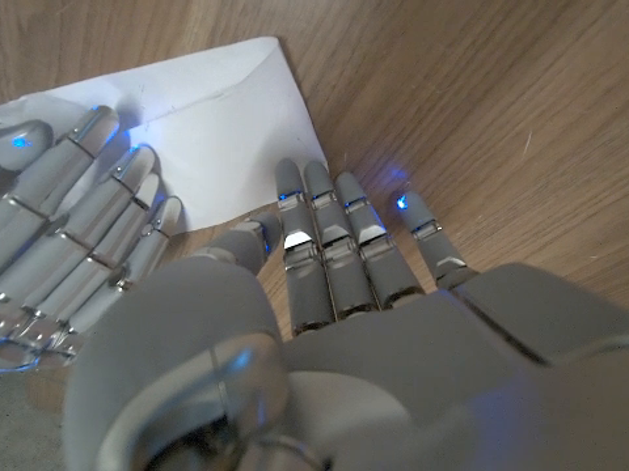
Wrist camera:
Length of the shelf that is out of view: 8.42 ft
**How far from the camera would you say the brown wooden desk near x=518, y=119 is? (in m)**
0.149 meters

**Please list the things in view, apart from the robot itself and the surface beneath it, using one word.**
Envelope

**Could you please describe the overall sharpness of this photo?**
Slightly soft and grainy

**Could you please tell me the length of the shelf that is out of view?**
8.42 ft

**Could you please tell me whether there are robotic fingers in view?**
Yes, there are robotic fingers in view.

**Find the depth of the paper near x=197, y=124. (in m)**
0.160 meters

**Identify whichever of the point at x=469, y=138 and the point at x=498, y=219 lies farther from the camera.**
The point at x=498, y=219

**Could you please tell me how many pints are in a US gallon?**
There are 8 pints in a US gallon.

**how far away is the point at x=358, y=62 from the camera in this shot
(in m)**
0.140 meters

